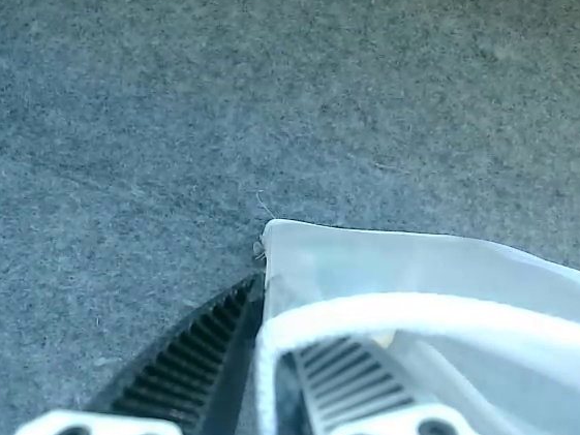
How much distance separates the camera from the spot at pixel 91,29 in cm? Round it. Answer: 23
the depth at the spot at pixel 433,93 in cm? Round it. Answer: 25
Distance, the spot at pixel 34,11 to the spot at pixel 36,396 in cm? Round it. Answer: 19
What's the straight distance from the spot at pixel 544,24 over to the spot at pixel 433,93 in cm? Round it. Answer: 8
How far from the spot at pixel 91,29 is the spot at pixel 482,63 in cm? Round it. Answer: 20
